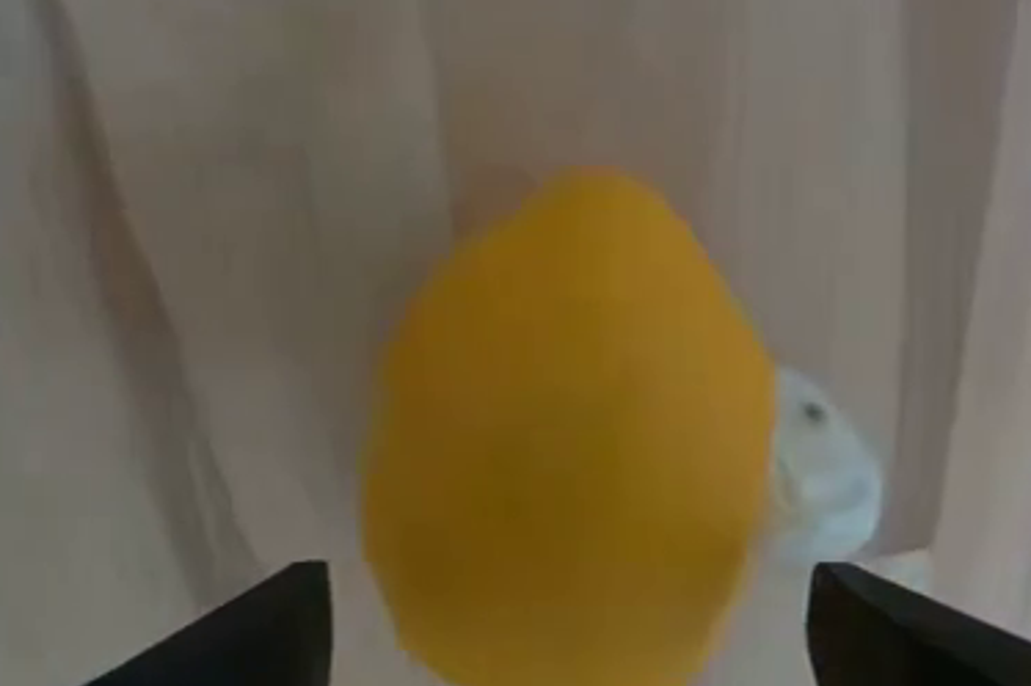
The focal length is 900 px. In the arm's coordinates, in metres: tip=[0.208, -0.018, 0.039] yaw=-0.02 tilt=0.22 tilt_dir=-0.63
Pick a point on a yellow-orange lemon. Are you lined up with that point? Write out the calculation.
Yellow-orange lemon: pixel (569, 442)
Going straight down, the gripper lands at: (581, 591)
Gap right in the picture ≈ -0.001 m
Gap up in the picture ≈ 0.018 m
Picture right, in the arm's axes = (cos(yaw), sin(yaw)) = (cos(-0.02), sin(-0.02)) = (1.000, -0.020)
Picture up, in the arm's axes = (-sin(yaw), cos(yaw)) = (0.020, 1.000)
Move = gap right × picture right + gap up × picture up = -0.001 × (1.000, -0.020) + 0.018 × (0.020, 1.000) = (-0.001, 0.018) m
Goal = tip + move = (0.208, -0.018) + (-0.001, 0.018) = (0.207, 0.000) m
Length of the move = √((-0.001)² + 0.018²) = 0.018 m
Lined up (within 0.02 m)? 0.018 < 0.02, so yes
